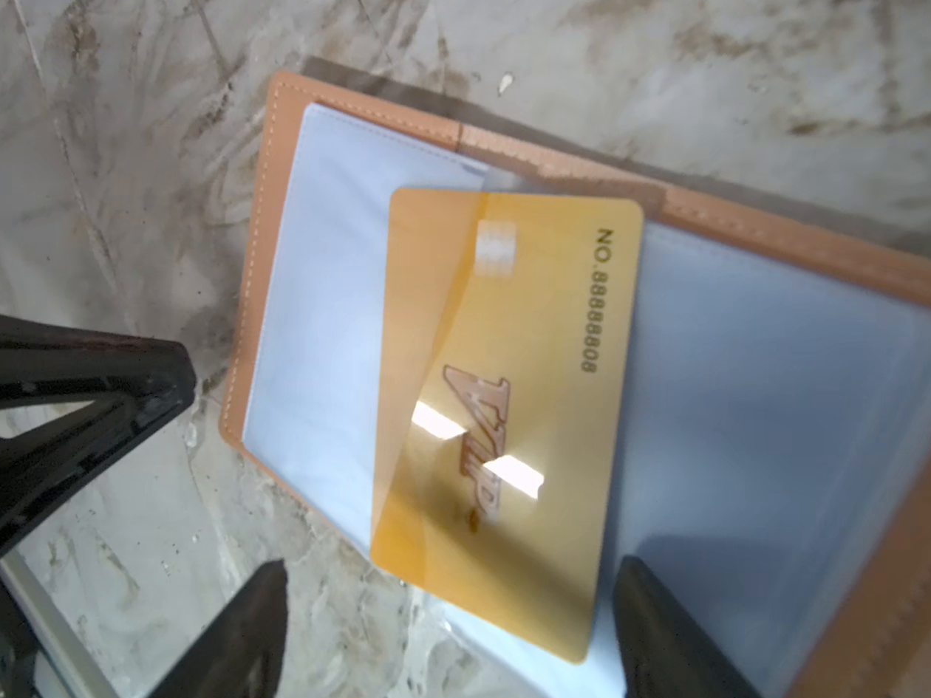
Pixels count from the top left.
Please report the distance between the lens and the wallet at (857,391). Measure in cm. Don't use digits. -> eight centimetres
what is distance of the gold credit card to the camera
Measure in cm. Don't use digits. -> ten centimetres
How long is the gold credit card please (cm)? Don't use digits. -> eight centimetres
